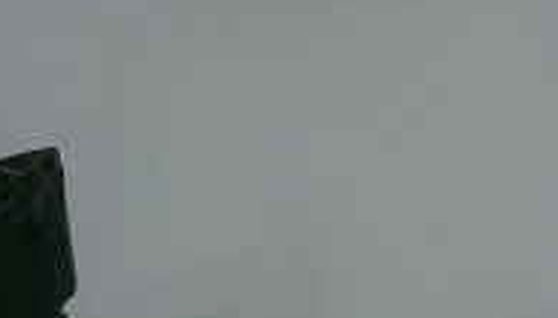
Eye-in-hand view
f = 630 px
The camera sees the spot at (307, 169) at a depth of 228 mm.
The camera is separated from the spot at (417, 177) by 222 mm.
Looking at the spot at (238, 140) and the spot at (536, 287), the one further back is the spot at (238, 140).
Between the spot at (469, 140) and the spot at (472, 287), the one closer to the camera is the spot at (472, 287).
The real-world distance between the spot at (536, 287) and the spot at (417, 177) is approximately 57 mm.
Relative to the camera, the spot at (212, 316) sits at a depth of 185 mm.
